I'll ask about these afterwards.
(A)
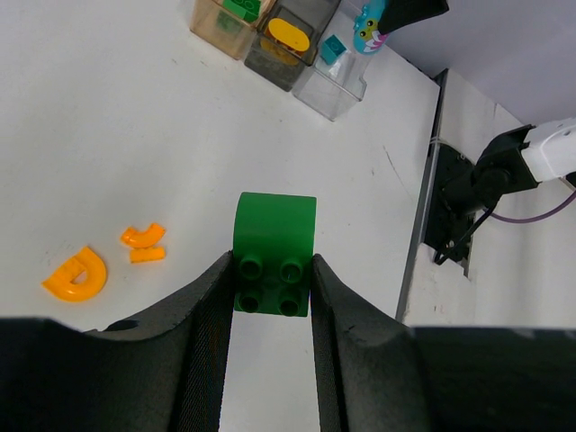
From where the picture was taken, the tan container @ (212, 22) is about 436 millimeters away.
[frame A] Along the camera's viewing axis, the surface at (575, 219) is 742 millimeters out.
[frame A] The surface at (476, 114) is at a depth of 679 millimeters.
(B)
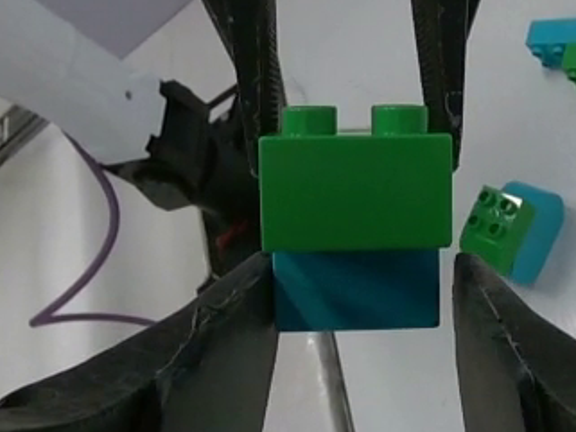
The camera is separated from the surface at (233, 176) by 622 millimeters.
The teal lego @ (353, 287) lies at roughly 135 millimeters from the camera.
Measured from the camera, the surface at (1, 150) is 1093 millimeters away.
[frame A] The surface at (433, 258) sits 519 millimeters from the camera.
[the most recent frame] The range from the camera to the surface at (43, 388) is 84 millimeters.
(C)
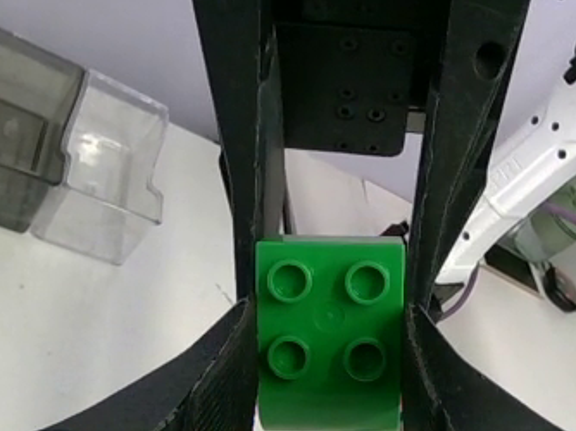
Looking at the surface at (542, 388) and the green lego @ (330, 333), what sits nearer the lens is the green lego @ (330, 333).
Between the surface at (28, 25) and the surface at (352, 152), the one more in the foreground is the surface at (352, 152).
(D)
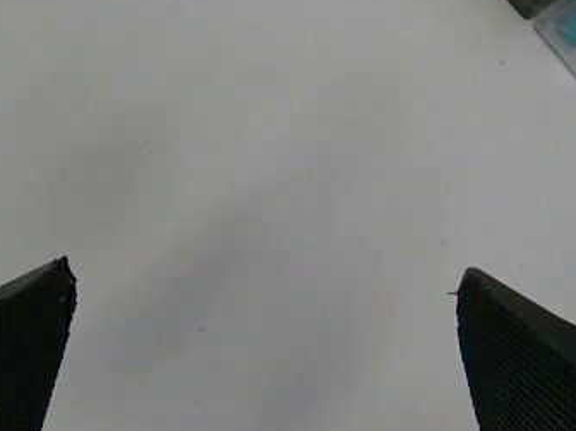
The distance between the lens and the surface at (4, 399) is 116 millimeters.
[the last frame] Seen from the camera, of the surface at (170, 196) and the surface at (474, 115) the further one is the surface at (474, 115).
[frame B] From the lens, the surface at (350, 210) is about 120 millimeters away.
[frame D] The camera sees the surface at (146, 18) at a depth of 430 millimeters.
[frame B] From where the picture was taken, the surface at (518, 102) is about 498 millimeters away.
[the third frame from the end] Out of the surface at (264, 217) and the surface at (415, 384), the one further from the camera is the surface at (415, 384).
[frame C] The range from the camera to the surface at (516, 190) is 518 millimeters.
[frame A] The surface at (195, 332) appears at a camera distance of 83 millimeters.
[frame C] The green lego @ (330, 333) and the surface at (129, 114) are 554 millimeters apart.
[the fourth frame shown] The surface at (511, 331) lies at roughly 112 millimeters from the camera.
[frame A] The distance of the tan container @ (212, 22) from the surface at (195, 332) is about 451 millimeters.
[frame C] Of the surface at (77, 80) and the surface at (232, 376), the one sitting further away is the surface at (77, 80).
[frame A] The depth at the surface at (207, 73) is 450 millimeters.
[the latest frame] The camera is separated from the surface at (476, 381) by 135 millimeters.
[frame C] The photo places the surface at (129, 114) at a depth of 660 millimeters.
